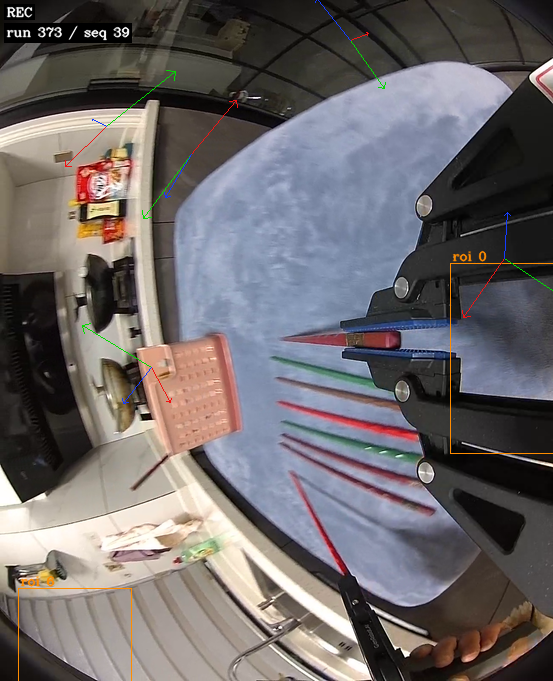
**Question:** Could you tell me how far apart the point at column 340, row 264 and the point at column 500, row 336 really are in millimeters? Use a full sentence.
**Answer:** From the point at column 340, row 264 to the point at column 500, row 336 it is 157 mm.

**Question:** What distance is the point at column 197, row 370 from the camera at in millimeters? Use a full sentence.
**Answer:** The camera is separated from the point at column 197, row 370 by 415 mm.

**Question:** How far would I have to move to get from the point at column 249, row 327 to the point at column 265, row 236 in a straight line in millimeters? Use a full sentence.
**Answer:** The distance of the point at column 249, row 327 from the point at column 265, row 236 is about 132 mm.

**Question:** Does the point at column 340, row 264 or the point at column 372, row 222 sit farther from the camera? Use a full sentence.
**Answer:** When the point at column 340, row 264 and the point at column 372, row 222 are compared by camera distance, the farther is the point at column 340, row 264.

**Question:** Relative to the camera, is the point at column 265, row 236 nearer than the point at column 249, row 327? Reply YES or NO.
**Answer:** YES

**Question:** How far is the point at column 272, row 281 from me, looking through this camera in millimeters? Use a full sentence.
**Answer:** The camera is separated from the point at column 272, row 281 by 323 mm.

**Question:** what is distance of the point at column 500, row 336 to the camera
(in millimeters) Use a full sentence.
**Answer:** Relative to the camera, the point at column 500, row 336 sits at a depth of 142 mm.

